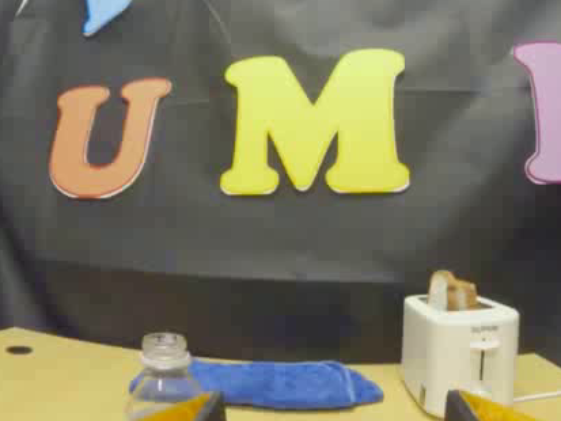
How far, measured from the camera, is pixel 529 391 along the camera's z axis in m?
0.515

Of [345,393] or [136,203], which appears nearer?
[345,393]

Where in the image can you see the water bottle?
(171,378)

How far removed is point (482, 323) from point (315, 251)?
1.151ft

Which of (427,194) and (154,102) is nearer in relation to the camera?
(427,194)

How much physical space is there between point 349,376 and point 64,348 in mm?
588

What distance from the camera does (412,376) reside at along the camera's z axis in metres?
0.575

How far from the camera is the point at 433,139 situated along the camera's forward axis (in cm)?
73.1

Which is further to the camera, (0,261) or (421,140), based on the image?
(0,261)

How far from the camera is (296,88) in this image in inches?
32.25

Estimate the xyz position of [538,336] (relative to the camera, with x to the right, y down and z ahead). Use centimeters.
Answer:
(46.0, 26.5, 65.4)

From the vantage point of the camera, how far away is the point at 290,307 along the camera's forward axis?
2.487ft

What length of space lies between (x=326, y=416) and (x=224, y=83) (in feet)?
2.399

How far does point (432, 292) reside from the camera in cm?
59.8

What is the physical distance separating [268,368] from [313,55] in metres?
0.680

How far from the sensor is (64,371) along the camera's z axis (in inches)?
25.63

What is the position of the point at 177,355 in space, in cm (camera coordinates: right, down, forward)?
(-6.6, 10.0, 24.8)

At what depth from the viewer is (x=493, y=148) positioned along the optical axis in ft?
2.272
